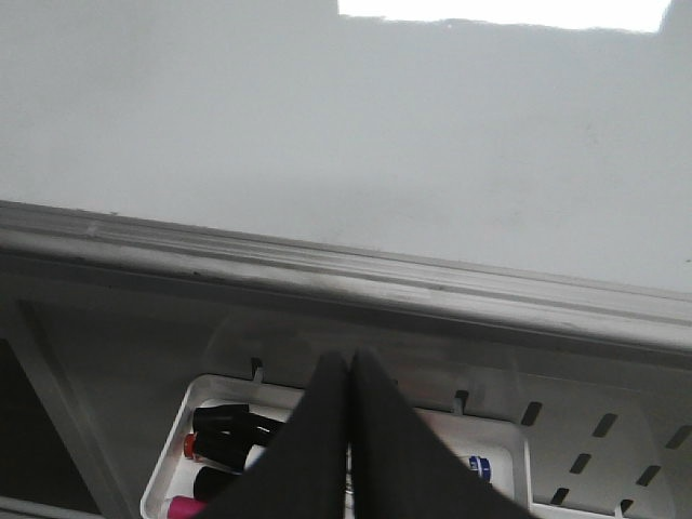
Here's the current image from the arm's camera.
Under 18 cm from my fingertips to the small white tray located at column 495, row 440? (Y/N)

N

